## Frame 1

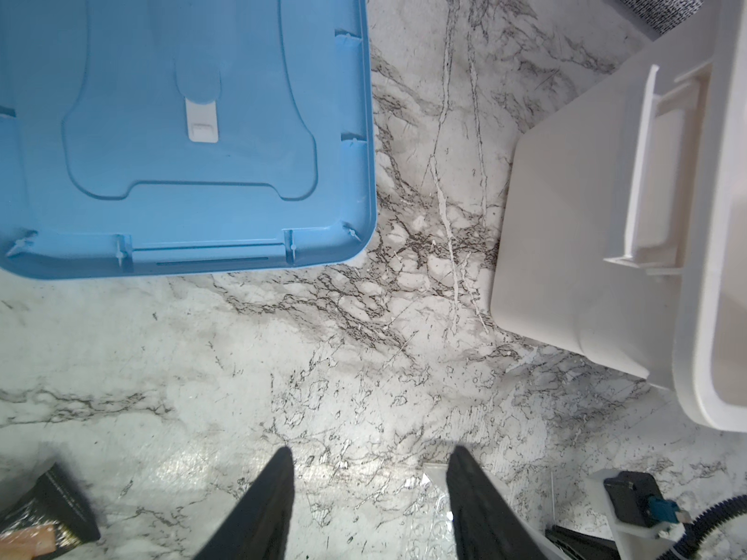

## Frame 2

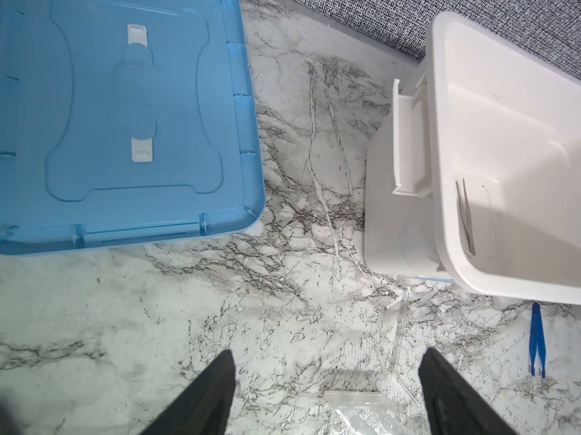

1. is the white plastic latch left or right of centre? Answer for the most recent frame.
Right
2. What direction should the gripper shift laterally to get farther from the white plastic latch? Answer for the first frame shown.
Right
